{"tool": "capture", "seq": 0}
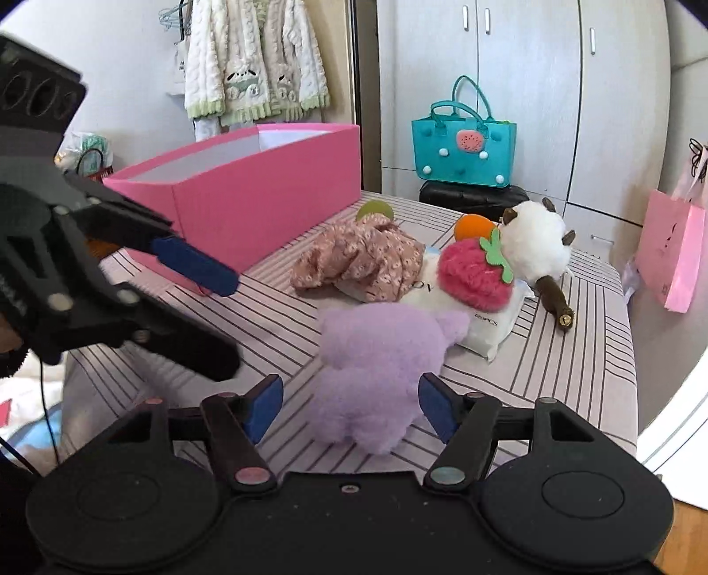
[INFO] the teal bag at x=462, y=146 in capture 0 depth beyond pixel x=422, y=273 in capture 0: 54.1 cm
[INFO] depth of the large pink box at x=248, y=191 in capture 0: 27.0 cm
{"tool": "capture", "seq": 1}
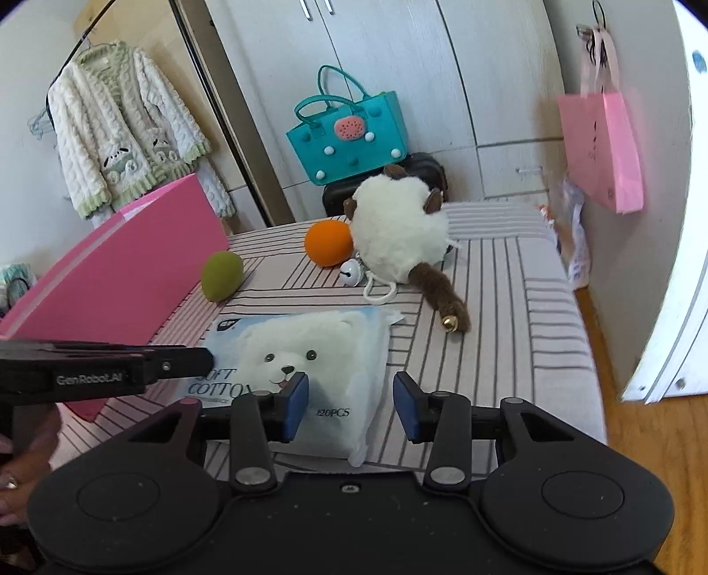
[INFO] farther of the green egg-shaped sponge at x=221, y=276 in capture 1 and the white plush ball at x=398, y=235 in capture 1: the green egg-shaped sponge
